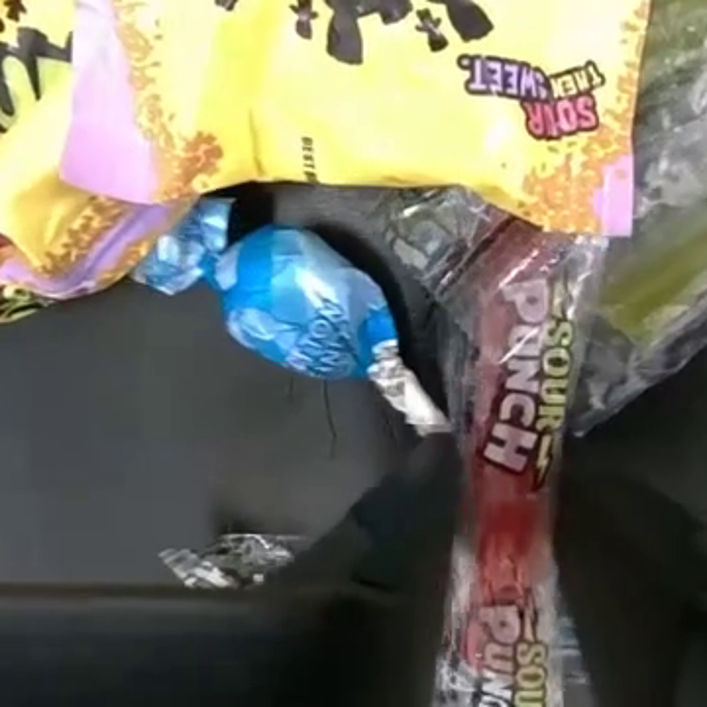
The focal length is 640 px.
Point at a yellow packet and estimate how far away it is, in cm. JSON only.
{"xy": [332, 91], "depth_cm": 7.4}
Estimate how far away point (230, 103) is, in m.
0.07
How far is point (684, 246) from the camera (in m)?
0.09
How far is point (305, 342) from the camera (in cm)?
9.3
